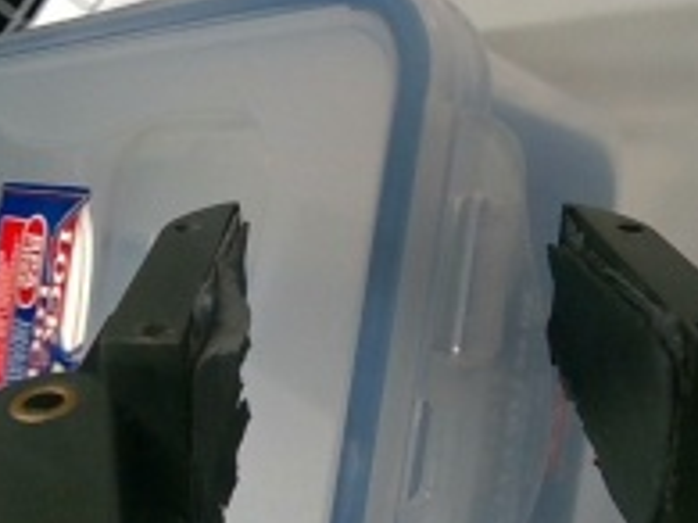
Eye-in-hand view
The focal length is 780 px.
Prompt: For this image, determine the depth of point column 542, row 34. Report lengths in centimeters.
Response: ~20.6 centimeters

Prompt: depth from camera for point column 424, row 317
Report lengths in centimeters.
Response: ~8.8 centimeters

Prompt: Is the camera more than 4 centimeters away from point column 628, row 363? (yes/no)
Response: Yes

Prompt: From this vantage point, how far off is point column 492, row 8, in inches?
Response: ~8.8 inches

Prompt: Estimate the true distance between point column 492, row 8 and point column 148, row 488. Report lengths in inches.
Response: ~7.5 inches

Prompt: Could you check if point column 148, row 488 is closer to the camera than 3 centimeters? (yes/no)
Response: No

